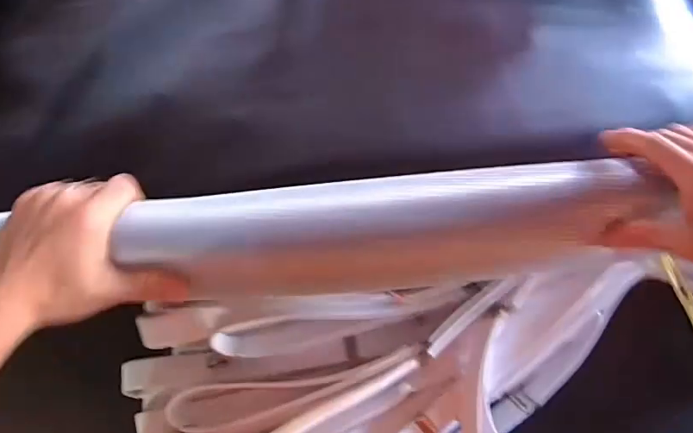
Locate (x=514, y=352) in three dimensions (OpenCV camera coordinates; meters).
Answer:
(0.133, 0.113, 0.405)

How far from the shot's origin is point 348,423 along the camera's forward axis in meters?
0.386

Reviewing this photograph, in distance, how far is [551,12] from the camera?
0.489 meters

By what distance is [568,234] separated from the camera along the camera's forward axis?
350mm

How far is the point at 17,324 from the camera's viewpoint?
29.8 cm

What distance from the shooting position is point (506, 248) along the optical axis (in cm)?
35.9

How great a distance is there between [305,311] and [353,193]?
0.101m

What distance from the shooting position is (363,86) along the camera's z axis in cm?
43.0

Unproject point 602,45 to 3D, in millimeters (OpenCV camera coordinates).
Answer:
(250, -161, 455)

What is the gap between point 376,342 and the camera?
1.340 ft

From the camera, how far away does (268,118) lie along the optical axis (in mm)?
416

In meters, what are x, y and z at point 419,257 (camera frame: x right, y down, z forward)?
(0.050, 0.028, 0.364)

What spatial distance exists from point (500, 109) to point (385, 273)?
0.161 metres

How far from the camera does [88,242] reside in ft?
1.069

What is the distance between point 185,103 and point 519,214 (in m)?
0.291
